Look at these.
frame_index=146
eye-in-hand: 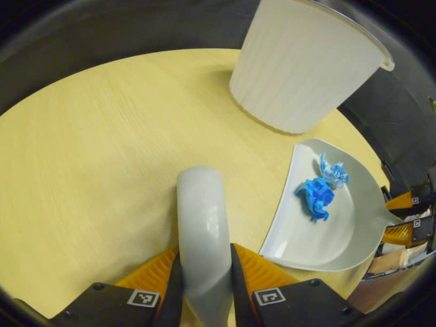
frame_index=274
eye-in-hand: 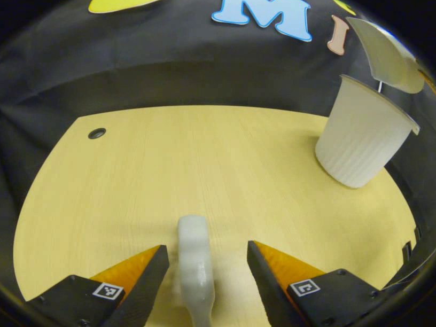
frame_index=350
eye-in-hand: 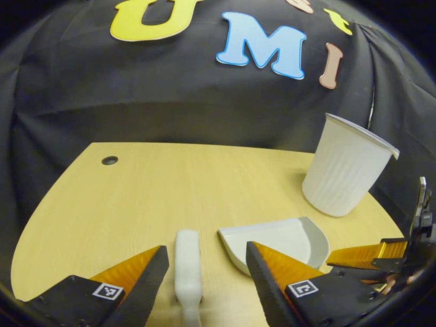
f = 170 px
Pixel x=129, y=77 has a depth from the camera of 45 cm.
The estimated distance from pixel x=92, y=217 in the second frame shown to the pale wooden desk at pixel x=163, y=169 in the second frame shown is 15 cm.
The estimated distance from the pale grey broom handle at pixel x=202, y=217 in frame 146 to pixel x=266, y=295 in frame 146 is 8 cm.
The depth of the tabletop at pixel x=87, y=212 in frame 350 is 26 cm.
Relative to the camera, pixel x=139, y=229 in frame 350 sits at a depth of 25 cm.
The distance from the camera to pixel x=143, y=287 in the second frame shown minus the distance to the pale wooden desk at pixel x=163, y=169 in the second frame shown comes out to -21 cm.
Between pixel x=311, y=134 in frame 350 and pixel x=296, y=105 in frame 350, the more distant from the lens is pixel x=311, y=134 in frame 350.
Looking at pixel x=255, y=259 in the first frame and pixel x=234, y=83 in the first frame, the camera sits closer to pixel x=255, y=259 in the first frame.
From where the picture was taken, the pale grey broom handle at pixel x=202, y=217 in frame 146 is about 12 cm away.
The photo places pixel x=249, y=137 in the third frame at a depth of 64 cm.
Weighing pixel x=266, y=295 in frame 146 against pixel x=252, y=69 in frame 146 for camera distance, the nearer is pixel x=266, y=295 in frame 146.
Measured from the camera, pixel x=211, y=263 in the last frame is 22 cm away.
